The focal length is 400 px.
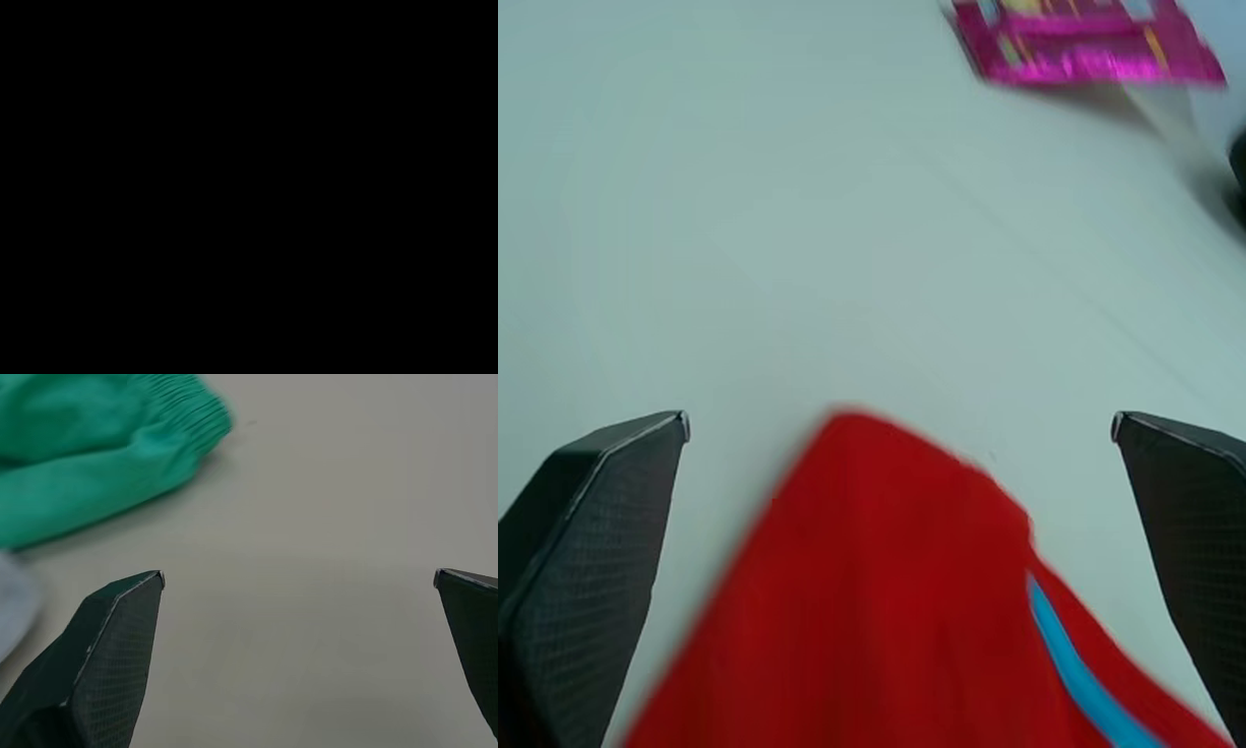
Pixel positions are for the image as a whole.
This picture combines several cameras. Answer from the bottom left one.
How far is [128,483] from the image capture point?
0.201 m

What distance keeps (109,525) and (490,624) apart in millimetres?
165

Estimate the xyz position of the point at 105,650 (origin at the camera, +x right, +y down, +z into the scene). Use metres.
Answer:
(-0.024, 0.015, 0.067)

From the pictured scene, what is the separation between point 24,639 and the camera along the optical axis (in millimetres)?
163

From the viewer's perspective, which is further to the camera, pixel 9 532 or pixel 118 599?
pixel 9 532

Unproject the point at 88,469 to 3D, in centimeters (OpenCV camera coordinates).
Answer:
(-8.3, -4.7, 20.7)

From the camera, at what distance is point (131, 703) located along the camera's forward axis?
76 millimetres

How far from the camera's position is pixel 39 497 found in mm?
208

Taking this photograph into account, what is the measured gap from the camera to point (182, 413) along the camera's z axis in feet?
0.684

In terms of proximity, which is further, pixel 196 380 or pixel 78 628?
pixel 196 380

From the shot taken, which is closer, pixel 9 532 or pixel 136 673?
pixel 136 673

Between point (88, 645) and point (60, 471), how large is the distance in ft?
0.583

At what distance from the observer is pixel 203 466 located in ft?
0.668

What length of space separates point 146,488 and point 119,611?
0.447 ft

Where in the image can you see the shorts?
(42, 456)

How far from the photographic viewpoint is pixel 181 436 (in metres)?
0.205

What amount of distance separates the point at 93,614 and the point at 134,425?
17.3 cm

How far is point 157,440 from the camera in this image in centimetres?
20.8
